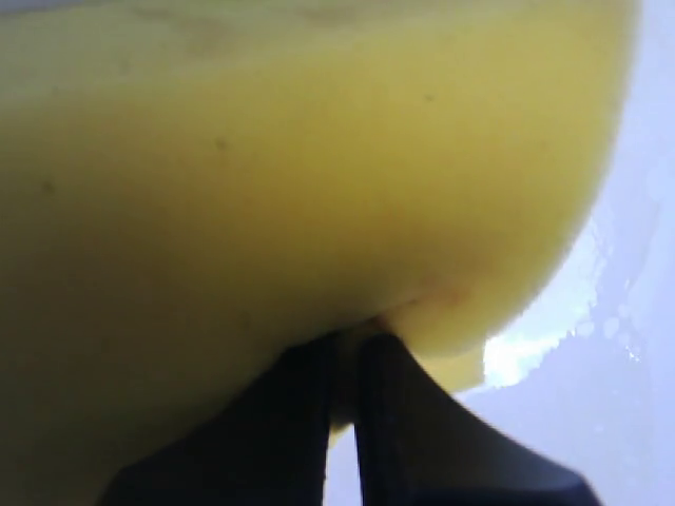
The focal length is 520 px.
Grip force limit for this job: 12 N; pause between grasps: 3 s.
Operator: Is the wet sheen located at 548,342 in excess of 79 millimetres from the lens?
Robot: yep
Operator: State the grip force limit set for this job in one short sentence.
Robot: The grip force limit is 12 N.
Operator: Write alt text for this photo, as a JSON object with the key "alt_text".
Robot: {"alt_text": "Blurry close-up of a large, rounded yellow object above dark gripper fingers, with a shiny pale surface behind"}
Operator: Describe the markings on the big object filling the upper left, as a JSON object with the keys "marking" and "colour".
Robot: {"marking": "a few small scattered specks", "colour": "dark brown"}
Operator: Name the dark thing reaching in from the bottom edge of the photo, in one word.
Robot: Gripper
